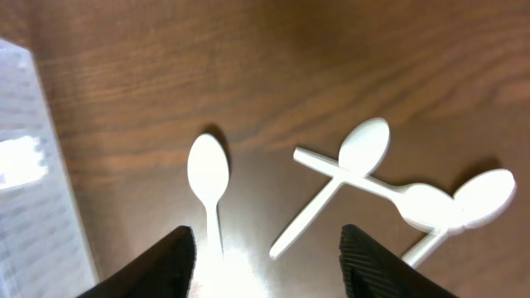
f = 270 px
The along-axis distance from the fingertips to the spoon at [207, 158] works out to 6.2 inches.
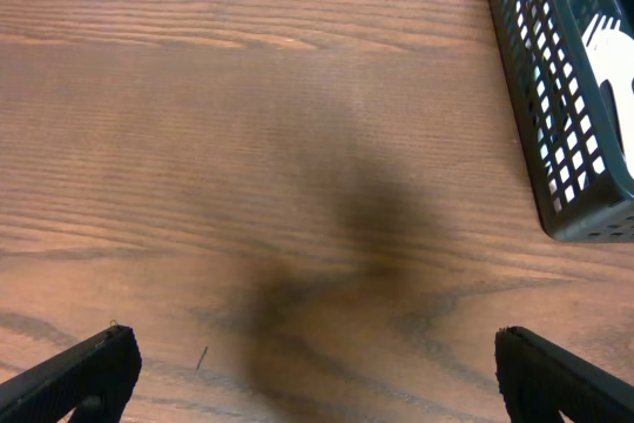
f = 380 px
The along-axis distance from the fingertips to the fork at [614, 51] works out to 9.5 inches.
